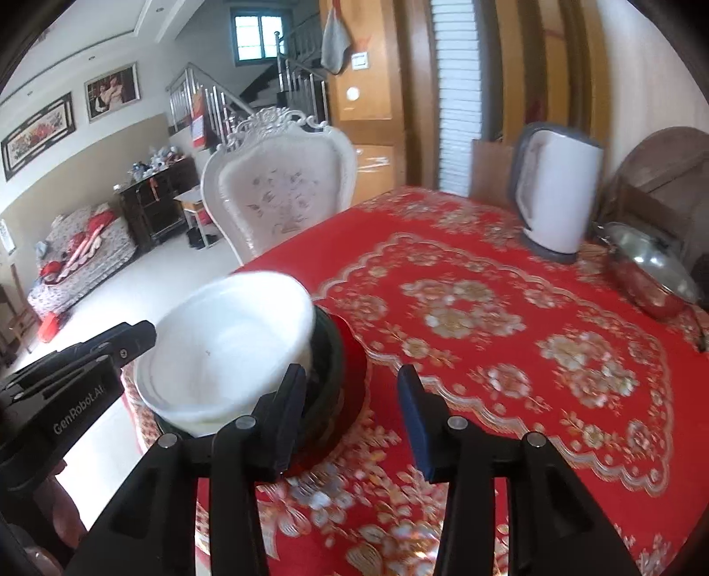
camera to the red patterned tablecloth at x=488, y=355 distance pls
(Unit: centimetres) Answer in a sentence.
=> The red patterned tablecloth at x=488, y=355 lies at roughly 27.6 cm from the camera.
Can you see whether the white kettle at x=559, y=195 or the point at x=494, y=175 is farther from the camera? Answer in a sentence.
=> Ranking the white kettle at x=559, y=195 and the point at x=494, y=175 by depth, the farther comes out as the point at x=494, y=175.
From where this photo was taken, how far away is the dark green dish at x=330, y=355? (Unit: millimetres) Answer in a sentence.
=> The dark green dish at x=330, y=355 lies at roughly 200 mm from the camera.
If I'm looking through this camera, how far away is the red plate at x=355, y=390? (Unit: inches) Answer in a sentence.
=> The camera sees the red plate at x=355, y=390 at a depth of 8.6 in.
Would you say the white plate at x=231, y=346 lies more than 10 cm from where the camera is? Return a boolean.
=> True
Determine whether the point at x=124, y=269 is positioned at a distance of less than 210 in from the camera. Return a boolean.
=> True
